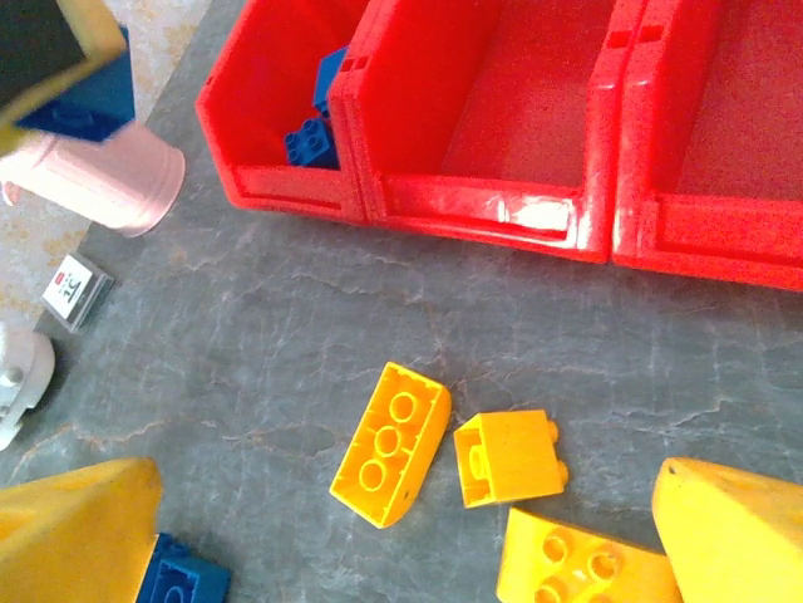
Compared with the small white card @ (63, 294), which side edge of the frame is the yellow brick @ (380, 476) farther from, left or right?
Left.
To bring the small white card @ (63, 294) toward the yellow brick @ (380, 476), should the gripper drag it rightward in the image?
Yes.
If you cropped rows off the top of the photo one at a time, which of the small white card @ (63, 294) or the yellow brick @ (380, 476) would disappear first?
The small white card.
